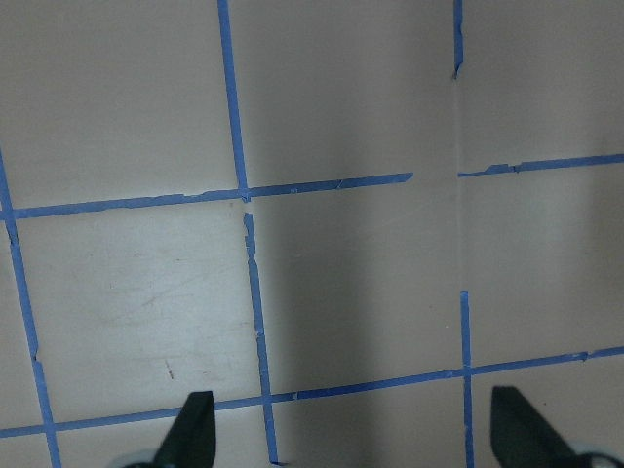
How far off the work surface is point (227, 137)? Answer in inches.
About 0.0 inches.

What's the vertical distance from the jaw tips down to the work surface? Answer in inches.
About 13.5 inches.

